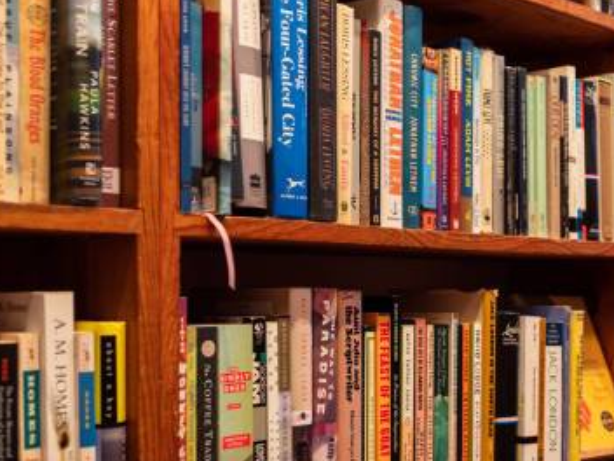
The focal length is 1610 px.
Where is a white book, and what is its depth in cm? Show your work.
Position in the image: (347, 116)
Edges: (346, 4), (347, 224)
Span in pixels = √((347 − 346)² + (224 − 4)²) = 220 px
True span ≈ 20.2 cm
Distance = focal length × true span ÷ span in pixels = 1610 × 20.2 ÷ 220 = 147.8 cm
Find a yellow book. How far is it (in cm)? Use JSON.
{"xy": [34, 63], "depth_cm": 126.3}
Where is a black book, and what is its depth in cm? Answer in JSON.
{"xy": [77, 49], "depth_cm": 126.9}
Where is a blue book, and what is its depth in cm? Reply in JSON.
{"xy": [286, 84], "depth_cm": 141.6}
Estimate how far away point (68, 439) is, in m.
1.242
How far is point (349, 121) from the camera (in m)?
1.477
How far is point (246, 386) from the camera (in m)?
1.377
